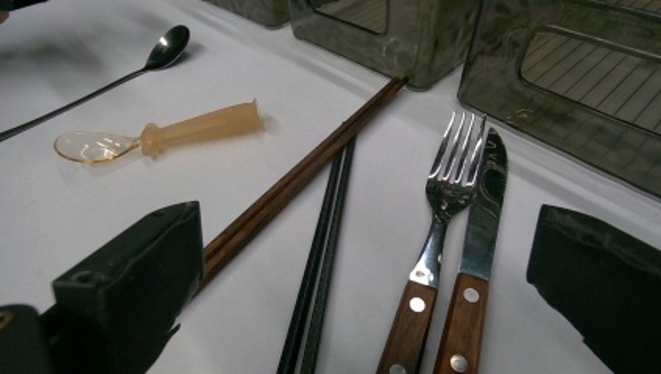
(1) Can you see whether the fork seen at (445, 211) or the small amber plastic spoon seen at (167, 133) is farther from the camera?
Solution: small amber plastic spoon
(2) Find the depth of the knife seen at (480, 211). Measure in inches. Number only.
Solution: 6.5
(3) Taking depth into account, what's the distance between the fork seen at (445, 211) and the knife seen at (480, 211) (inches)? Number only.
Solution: 0.7
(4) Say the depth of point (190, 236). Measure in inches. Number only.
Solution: 3.0
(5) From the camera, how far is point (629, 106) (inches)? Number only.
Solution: 6.1
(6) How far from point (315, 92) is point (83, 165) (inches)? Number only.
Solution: 6.5
